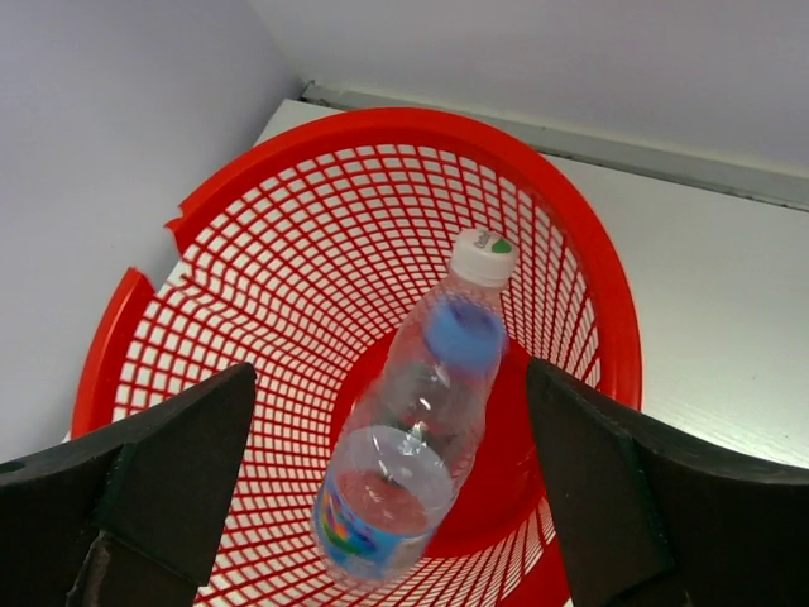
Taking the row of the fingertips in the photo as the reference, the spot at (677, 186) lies above it.
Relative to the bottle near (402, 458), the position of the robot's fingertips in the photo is higher.
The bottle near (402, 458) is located 9 cm from the end effector's fingertips.
